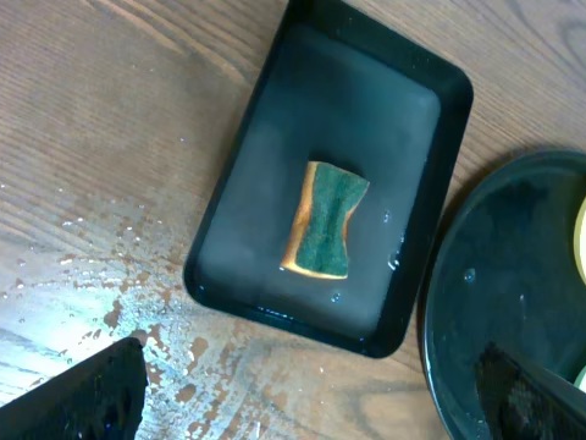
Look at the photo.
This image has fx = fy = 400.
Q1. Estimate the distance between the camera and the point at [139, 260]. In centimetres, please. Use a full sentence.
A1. In camera coordinates, the point at [139, 260] has a depth of 31.5 cm.

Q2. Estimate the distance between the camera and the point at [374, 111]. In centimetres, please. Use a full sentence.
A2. In camera coordinates, the point at [374, 111] has a depth of 37.2 cm.

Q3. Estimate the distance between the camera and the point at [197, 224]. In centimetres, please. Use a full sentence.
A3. In camera coordinates, the point at [197, 224] has a depth of 32.7 cm.

